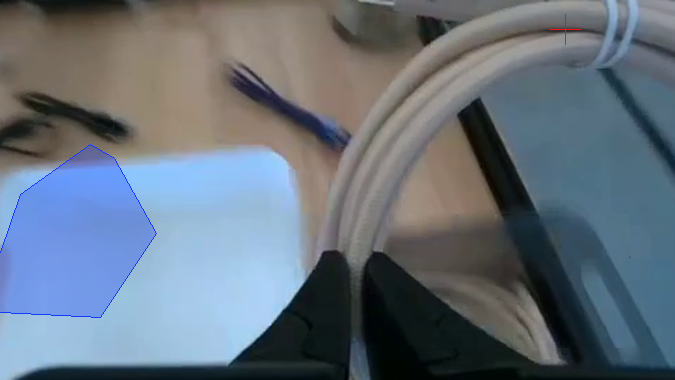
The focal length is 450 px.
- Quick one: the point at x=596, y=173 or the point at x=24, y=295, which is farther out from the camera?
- The point at x=596, y=173.
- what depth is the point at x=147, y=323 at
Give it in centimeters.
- 32.0 centimeters.
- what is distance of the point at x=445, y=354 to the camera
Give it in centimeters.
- 6.3 centimeters.
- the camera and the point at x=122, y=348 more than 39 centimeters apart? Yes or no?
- No.
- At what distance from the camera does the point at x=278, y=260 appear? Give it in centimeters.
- 35.6 centimeters.
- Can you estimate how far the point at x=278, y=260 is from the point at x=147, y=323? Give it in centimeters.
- 10.6 centimeters.
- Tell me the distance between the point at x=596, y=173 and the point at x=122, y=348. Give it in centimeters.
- 160.2 centimeters.
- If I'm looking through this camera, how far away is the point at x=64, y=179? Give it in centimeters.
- 29.0 centimeters.
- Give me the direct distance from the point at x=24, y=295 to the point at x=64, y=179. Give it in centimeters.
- 9.0 centimeters.
